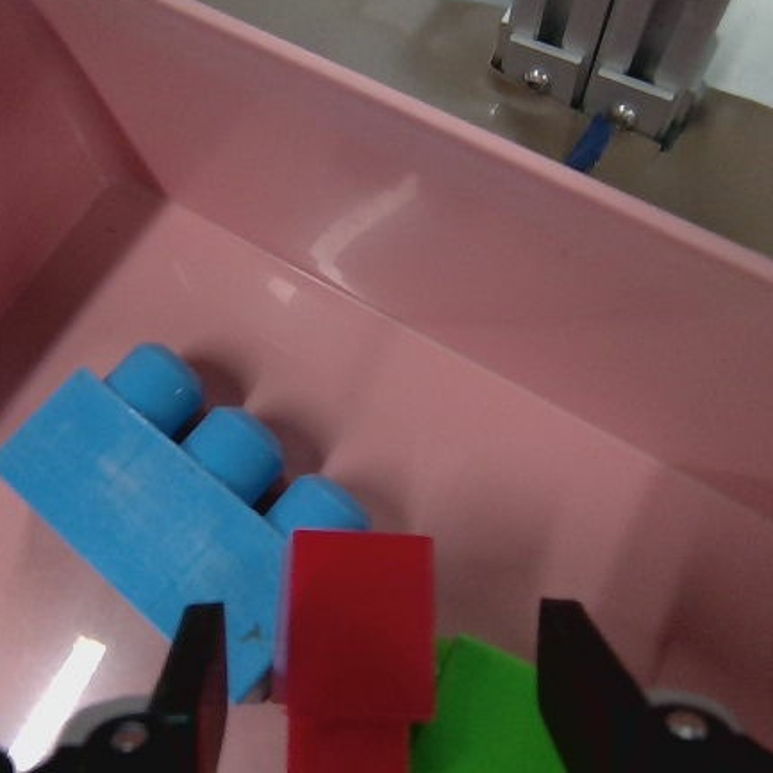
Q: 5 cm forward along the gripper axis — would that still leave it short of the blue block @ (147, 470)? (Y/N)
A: Y
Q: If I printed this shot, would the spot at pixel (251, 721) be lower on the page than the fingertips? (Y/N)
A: Y.
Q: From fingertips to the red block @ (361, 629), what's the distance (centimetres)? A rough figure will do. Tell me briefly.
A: Estimated at 1 cm.
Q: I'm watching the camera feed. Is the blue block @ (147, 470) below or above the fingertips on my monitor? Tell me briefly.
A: The blue block @ (147, 470) appears above the fingertips in the picture.
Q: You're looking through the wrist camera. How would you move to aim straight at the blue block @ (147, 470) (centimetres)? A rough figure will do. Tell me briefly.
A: 6 cm to the left and 2 cm up, then it's aligned.
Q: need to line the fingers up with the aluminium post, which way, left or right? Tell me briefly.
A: Right, I think.
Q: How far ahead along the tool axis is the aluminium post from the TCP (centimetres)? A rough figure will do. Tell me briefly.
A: 10 cm along the approach axis.
